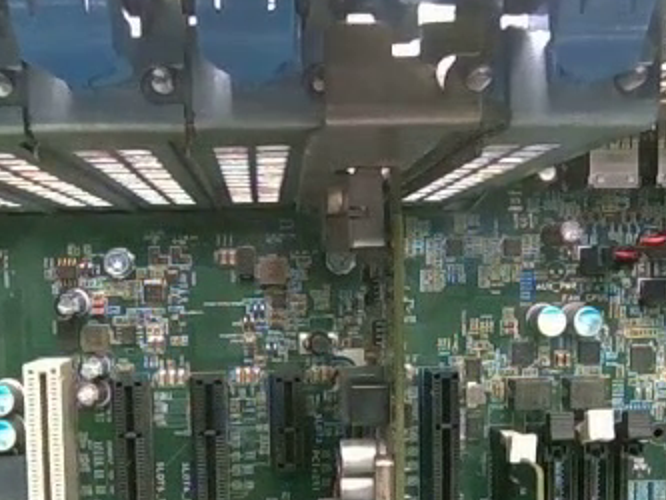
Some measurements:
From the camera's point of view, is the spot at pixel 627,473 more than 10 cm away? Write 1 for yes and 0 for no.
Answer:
1
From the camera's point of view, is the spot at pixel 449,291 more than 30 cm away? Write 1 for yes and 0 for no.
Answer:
0
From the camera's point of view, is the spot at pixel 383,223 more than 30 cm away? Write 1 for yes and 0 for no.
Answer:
0
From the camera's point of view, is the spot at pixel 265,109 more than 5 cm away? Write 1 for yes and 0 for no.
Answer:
1
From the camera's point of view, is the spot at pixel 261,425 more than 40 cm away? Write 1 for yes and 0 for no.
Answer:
0
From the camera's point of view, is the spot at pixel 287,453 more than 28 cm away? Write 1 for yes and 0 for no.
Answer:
0
